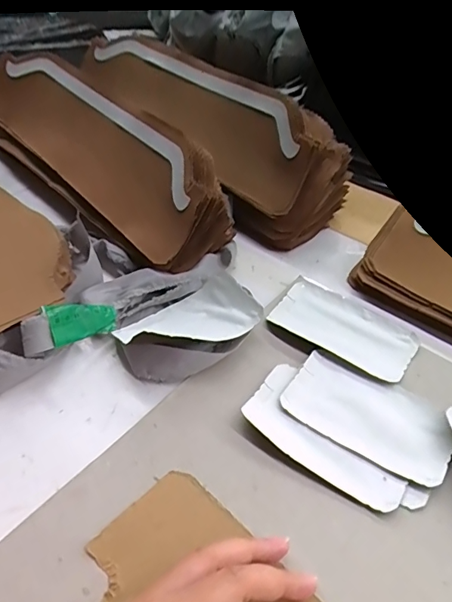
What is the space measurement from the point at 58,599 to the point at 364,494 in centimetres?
19.3

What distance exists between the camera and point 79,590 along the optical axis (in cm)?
25.9

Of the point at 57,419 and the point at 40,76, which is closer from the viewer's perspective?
the point at 57,419

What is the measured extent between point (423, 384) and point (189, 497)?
197 millimetres

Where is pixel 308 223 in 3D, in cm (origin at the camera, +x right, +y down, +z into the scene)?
(8.4, -7.9, 46.3)

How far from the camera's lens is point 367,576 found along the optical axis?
0.27m

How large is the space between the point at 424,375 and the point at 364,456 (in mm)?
92

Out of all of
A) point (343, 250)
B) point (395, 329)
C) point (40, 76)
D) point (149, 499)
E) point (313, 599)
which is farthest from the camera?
point (40, 76)

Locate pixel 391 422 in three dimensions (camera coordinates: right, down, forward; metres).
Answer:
(0.120, 0.088, 0.331)

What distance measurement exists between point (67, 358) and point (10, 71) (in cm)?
40.2

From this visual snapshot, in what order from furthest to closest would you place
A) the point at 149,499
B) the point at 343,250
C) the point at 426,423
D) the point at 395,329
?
the point at 343,250 > the point at 395,329 > the point at 426,423 > the point at 149,499

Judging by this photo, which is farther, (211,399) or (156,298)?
(156,298)

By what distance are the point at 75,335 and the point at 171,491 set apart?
0.469 ft

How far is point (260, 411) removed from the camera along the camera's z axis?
1.098ft

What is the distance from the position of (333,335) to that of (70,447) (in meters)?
0.23

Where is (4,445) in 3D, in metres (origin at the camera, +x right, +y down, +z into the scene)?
(-0.153, 0.100, 0.317)

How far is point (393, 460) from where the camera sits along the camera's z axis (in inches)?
12.23

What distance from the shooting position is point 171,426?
331mm

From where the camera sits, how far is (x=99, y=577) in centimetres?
26.4

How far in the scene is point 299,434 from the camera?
12.82 inches

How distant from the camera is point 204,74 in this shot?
544 millimetres

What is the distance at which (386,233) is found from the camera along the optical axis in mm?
429

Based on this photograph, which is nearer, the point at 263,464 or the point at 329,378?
the point at 263,464
